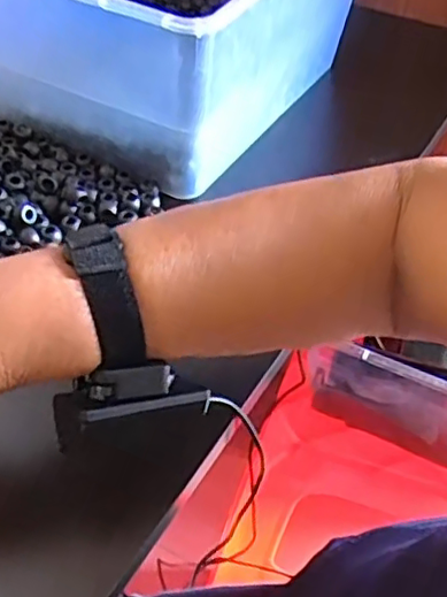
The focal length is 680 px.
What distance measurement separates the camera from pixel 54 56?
18.38 inches

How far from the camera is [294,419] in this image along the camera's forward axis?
0.736 meters

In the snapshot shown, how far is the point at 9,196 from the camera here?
474 millimetres

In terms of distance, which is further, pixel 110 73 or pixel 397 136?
pixel 397 136

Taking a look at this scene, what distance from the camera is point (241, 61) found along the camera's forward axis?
469mm

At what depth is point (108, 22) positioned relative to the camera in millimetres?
413

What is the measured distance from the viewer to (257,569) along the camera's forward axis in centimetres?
86.0

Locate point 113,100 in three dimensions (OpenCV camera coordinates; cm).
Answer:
(-7.6, -13.4, 47.0)

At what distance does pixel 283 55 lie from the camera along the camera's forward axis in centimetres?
52.2

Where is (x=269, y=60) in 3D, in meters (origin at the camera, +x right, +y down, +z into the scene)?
(0.032, -0.170, 0.505)

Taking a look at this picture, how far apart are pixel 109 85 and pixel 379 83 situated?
410 millimetres

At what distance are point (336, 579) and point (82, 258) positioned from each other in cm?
23.2

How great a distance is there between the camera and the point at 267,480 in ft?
2.462

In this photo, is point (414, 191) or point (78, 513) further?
point (78, 513)

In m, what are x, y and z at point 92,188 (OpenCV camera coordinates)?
(-0.095, -0.079, 0.491)

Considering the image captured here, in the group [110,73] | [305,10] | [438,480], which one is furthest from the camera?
[438,480]

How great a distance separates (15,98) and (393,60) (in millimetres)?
416

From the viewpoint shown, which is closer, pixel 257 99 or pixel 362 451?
pixel 257 99

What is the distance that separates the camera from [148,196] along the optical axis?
49.3cm

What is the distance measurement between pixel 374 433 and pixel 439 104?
364 millimetres

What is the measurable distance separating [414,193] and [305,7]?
266 millimetres

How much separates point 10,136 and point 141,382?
30.1cm

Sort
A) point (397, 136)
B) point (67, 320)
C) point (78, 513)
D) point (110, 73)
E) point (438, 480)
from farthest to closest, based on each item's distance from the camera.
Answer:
point (397, 136) > point (438, 480) > point (110, 73) > point (78, 513) > point (67, 320)
